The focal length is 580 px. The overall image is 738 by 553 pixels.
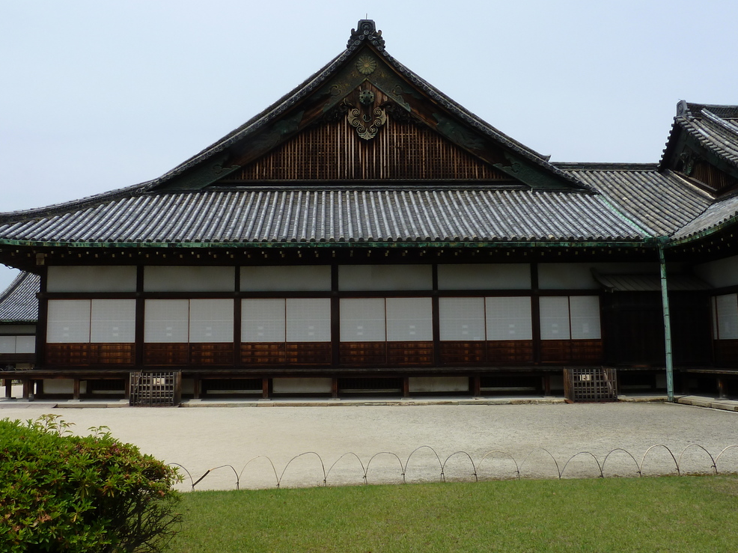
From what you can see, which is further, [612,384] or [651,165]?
[651,165]

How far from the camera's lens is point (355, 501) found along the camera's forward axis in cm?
588

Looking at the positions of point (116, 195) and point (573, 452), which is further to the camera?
point (116, 195)

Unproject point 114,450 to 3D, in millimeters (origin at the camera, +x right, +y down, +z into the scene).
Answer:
(-1750, 1197, 3945)

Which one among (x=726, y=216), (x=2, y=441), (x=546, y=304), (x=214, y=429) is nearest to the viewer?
(x=2, y=441)

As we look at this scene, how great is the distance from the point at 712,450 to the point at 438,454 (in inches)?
152

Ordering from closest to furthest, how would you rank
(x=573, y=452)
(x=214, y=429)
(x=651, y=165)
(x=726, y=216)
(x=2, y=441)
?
(x=2, y=441)
(x=573, y=452)
(x=214, y=429)
(x=726, y=216)
(x=651, y=165)

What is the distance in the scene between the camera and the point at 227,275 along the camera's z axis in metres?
16.4

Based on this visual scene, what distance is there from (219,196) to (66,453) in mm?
15161

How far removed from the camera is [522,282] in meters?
16.8

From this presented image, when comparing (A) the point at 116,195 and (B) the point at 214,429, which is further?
(A) the point at 116,195

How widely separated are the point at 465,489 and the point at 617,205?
1457 cm

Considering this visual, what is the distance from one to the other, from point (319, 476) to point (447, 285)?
33.5 ft

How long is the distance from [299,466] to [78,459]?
428 centimetres

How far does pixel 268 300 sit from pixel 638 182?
531 inches

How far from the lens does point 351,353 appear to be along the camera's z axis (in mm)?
16234

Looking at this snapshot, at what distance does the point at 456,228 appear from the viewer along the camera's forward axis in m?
16.1

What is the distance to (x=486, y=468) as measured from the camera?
7.48 meters

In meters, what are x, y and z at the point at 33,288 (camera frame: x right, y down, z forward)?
(-22.33, 0.79, 38.30)

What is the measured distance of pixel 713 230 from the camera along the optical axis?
13.5 m

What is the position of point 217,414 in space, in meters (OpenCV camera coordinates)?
(-3.48, 3.16, 13.25)

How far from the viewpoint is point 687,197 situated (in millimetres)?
18614

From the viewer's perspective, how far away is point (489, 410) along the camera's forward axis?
13690mm
